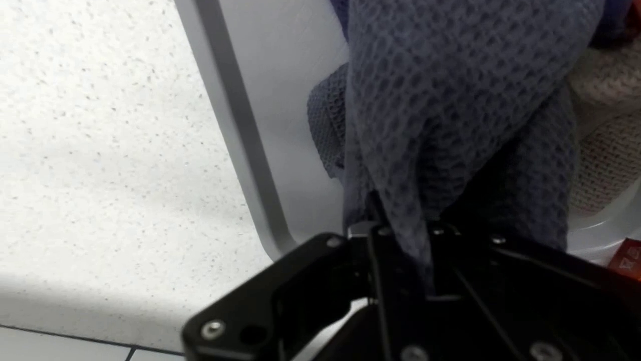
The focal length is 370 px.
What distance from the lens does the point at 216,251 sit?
0.320 metres

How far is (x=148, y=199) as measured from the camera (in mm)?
294

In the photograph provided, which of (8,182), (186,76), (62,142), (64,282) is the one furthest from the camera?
(64,282)

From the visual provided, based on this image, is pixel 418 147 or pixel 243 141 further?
pixel 243 141

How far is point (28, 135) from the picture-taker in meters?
0.268

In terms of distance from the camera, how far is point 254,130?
254mm

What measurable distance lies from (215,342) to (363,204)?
8.1 centimetres

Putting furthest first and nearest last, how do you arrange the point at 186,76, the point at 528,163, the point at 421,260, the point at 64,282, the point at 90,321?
1. the point at 90,321
2. the point at 64,282
3. the point at 186,76
4. the point at 528,163
5. the point at 421,260

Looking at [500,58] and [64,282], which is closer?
[500,58]

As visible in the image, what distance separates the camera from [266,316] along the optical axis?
87 millimetres

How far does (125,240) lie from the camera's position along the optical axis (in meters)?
0.317

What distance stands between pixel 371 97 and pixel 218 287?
0.280 meters

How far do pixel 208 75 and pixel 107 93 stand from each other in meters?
0.082

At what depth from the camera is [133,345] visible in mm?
393

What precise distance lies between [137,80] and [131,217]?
0.120 metres

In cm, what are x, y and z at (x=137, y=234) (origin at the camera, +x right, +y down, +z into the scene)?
(-15.9, 5.0, 31.3)

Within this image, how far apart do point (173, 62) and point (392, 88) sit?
6.89 inches

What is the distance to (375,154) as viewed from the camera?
0.123 m

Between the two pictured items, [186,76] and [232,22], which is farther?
[186,76]

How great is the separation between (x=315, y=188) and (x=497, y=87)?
6.85 inches

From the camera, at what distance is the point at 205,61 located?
8.63 inches

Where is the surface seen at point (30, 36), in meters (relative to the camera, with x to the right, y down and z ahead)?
(-0.187, -0.089, 0.232)

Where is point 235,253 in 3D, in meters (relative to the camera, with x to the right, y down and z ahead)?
(-0.077, 0.068, 0.321)
